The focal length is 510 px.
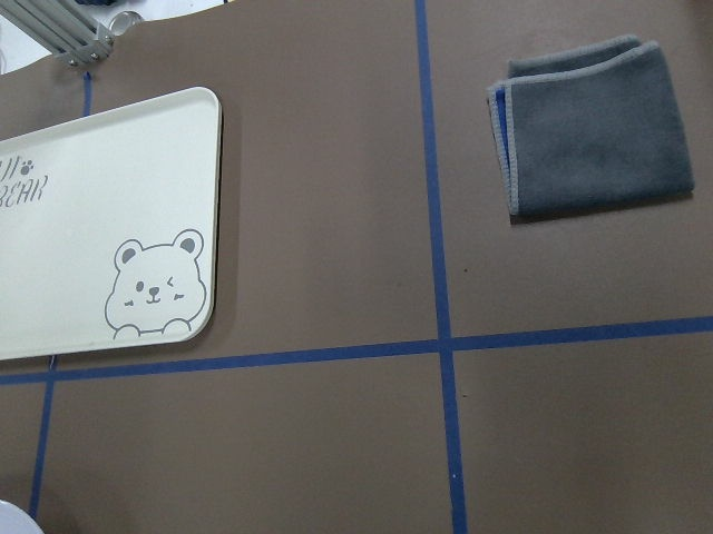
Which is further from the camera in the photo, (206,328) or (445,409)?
(206,328)

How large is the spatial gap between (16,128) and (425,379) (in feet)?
1.930

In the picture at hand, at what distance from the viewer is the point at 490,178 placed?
41.7 cm

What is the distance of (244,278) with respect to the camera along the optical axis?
467mm

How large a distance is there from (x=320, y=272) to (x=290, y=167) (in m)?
0.110

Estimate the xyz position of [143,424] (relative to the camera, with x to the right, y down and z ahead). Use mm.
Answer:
(-192, 142, 460)

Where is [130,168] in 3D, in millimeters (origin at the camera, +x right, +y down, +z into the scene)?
(-242, -103, 549)

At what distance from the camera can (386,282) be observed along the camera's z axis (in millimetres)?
423

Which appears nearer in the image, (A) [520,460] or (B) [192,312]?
(A) [520,460]

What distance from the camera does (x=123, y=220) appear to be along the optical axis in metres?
0.532

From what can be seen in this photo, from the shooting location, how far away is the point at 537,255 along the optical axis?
38.9 cm

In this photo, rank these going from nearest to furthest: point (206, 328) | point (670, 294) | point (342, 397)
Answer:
1. point (670, 294)
2. point (342, 397)
3. point (206, 328)

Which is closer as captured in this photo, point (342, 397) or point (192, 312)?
point (342, 397)

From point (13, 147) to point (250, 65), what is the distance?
1.058 feet

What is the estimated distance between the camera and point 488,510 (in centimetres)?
35.3

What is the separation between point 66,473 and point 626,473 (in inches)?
18.40

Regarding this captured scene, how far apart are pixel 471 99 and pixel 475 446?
0.926 feet

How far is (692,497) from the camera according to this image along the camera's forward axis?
0.318 metres

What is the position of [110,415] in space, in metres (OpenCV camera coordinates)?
(-0.227, 0.138, 0.474)

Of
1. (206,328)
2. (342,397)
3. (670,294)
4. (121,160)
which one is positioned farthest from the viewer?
(121,160)

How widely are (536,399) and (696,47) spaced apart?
296 millimetres

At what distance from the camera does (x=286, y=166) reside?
48.6 centimetres

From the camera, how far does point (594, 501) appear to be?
0.335 meters
